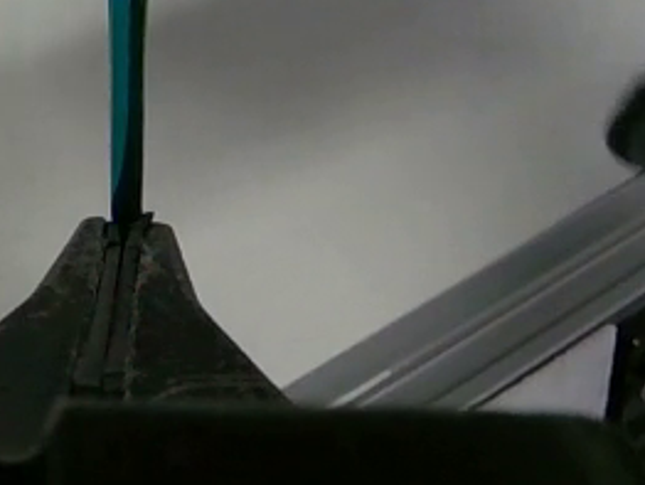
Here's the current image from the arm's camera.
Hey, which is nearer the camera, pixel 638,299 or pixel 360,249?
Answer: Pixel 360,249.
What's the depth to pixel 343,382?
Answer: 34.6 centimetres.
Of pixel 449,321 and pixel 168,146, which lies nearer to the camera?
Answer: Pixel 168,146.
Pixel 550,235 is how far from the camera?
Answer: 39.9 centimetres.
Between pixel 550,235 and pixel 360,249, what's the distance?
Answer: 10.7 centimetres.
